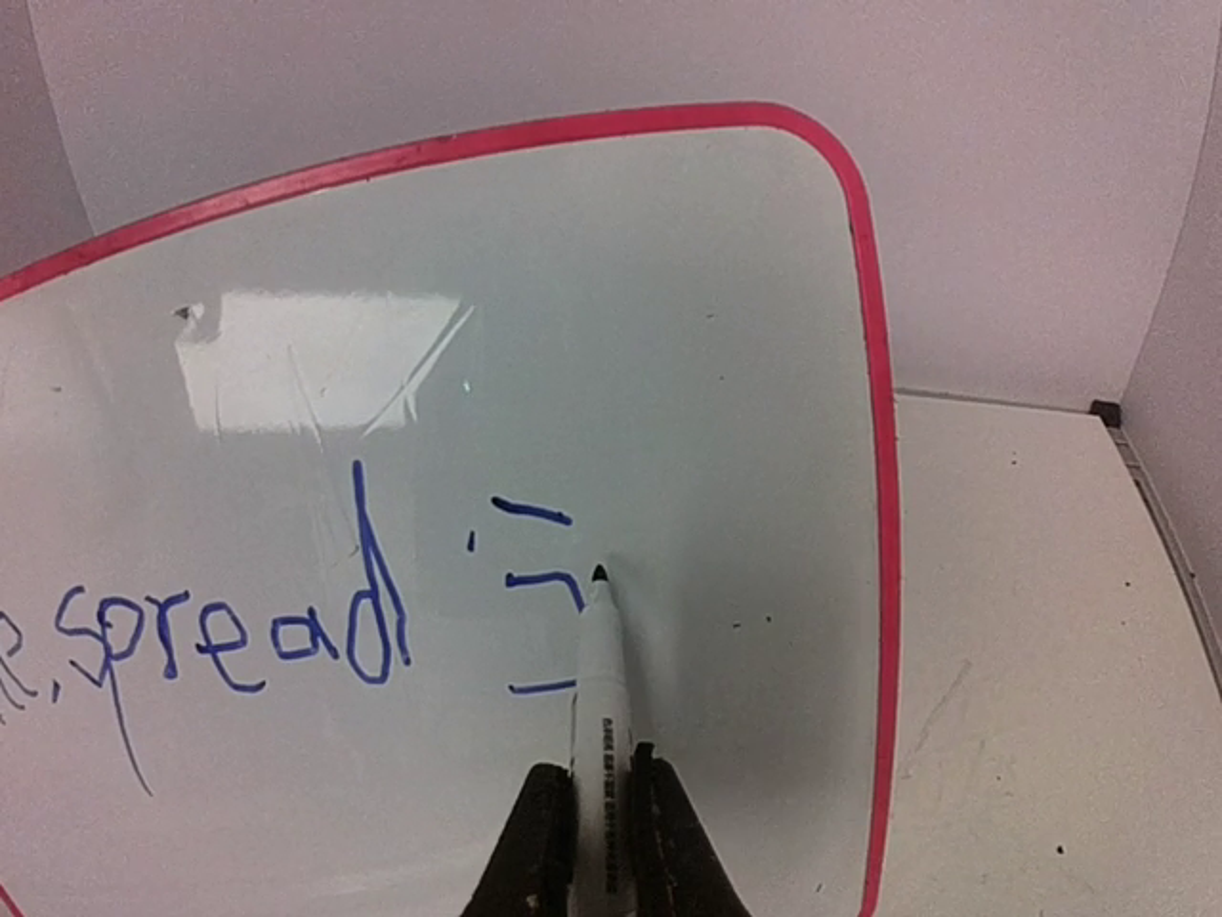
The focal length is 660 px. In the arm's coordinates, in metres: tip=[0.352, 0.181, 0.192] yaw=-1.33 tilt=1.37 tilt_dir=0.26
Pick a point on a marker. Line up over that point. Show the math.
Marker: at (596, 669)
Going straight down, the gripper lands at: (611, 790)
Offset right in the image ≈ -0.003 m
Offset up in the image ≈ 0.023 m
Image right, in the arm's axes = (cos(yaw), sin(yaw)) = (cos(-1.33), sin(-1.33)) = (0.238, -0.971)
Image up, in the arm's axes = (-sin(yaw), cos(yaw)) = (0.971, 0.238)
Move = offset right * image right + offset up * image up = -0.003 * (0.238, -0.971) + 0.023 * (0.971, 0.238) = (0.022, 0.008) m
Goal = tip + move = (0.352, 0.181) + (0.022, 0.008) = (0.374, 0.189) m
Distance to move = sqrt(0.022^2 + 0.008^2) = 0.023 m
Lined up to begin with (within 0.02 m)? 0.023 >= 0.02, so no
